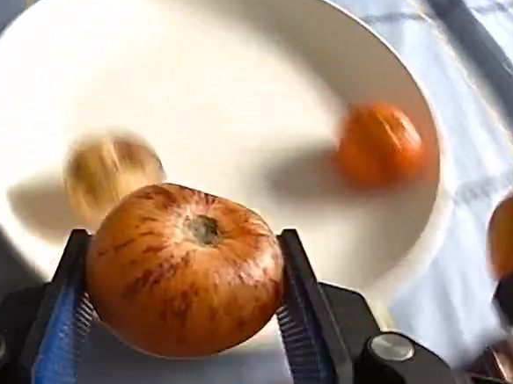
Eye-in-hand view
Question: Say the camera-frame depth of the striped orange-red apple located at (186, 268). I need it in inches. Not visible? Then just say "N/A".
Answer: 3.8 inches

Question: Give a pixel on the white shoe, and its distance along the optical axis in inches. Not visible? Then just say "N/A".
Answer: N/A

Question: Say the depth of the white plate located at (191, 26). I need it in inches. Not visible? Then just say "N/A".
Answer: 14.2 inches

